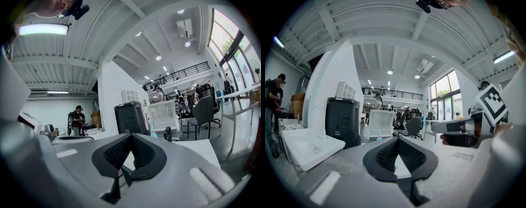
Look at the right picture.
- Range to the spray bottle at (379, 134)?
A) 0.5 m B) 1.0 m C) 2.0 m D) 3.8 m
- A
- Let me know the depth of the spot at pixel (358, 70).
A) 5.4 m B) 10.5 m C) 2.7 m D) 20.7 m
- A
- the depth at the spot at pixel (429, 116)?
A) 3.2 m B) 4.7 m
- B
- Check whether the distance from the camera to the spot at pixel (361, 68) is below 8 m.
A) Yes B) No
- A
